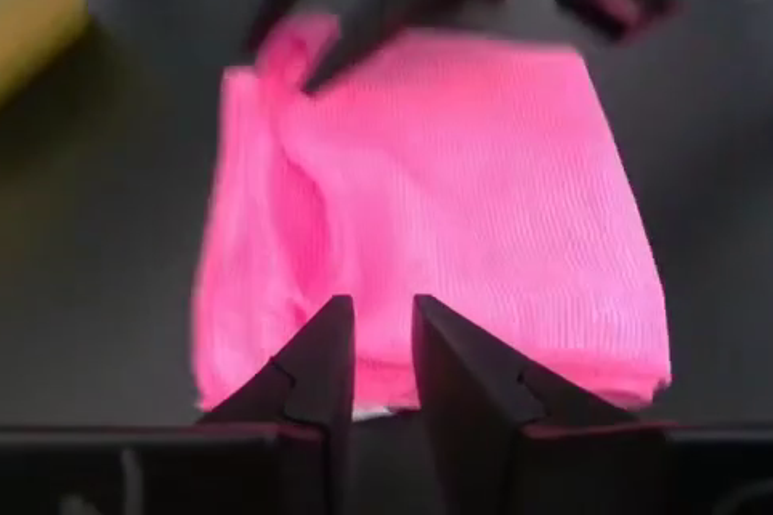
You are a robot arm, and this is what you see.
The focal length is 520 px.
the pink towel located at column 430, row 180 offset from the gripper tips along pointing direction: 0.086 m
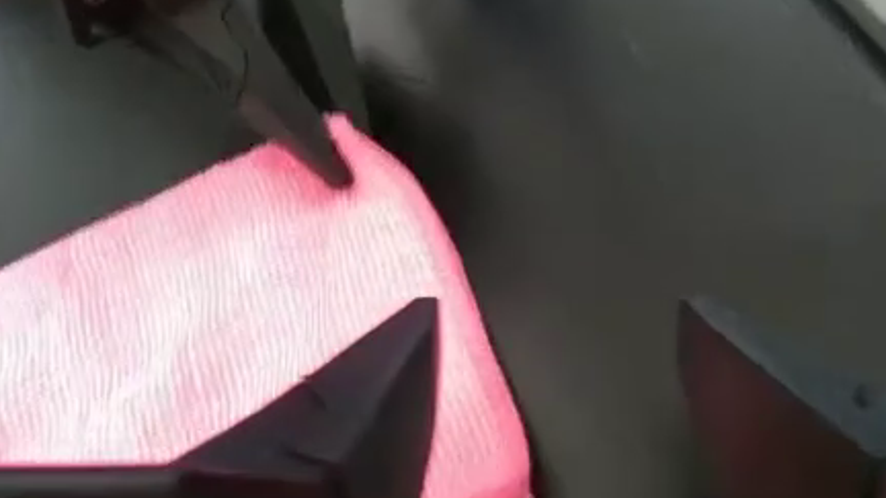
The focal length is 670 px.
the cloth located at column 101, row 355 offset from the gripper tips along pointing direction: 0.045 m
